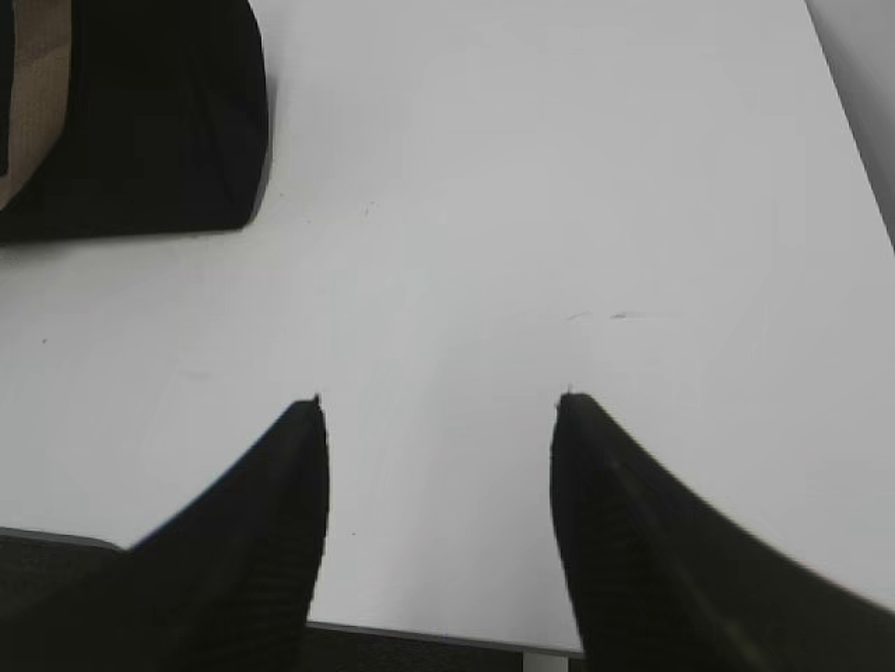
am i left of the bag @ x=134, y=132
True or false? False.
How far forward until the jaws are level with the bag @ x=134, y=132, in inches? 10.9
